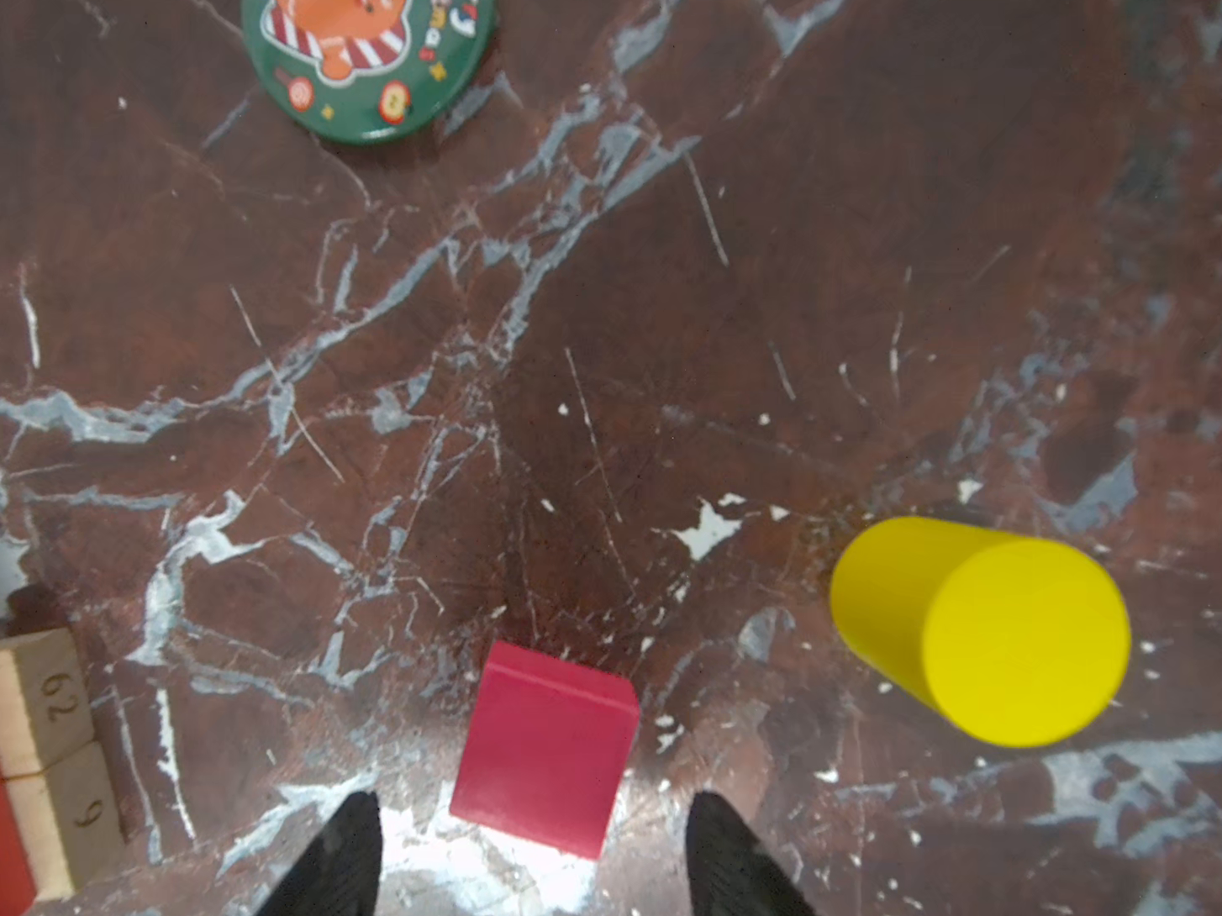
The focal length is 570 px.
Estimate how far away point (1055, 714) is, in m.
0.086
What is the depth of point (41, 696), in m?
0.117
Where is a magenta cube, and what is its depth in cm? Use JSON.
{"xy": [545, 746], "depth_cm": 10.7}
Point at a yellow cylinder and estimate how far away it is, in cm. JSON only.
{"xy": [990, 633], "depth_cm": 8.6}
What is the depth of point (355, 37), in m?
0.106
